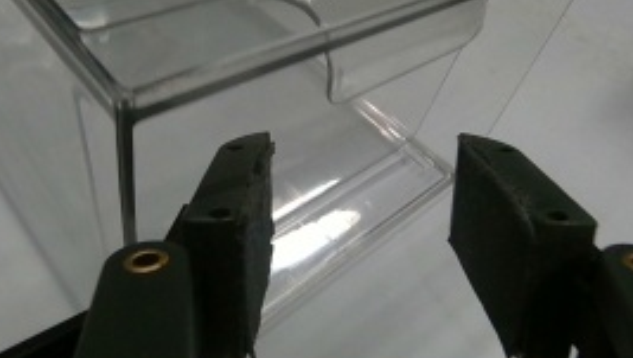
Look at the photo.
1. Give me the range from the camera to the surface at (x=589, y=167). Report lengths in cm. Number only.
25.8
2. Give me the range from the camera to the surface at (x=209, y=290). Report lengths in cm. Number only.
7.3
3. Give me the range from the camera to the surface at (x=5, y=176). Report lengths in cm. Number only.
16.0
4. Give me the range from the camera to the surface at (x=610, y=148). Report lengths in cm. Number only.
27.3
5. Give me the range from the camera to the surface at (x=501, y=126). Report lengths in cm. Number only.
26.2
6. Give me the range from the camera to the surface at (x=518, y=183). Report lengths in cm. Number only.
8.4
